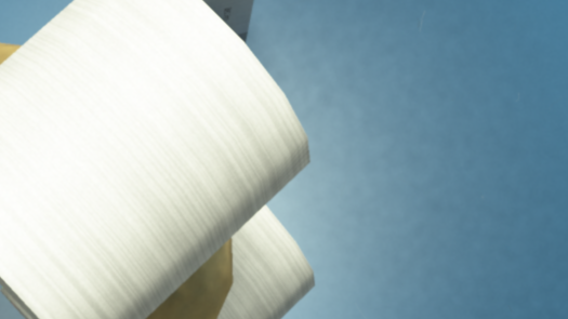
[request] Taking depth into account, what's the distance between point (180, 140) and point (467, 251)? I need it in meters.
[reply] 0.416 m
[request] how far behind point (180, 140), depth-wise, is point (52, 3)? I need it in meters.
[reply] 0.402 m
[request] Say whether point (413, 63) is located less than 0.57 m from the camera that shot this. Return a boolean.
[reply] False
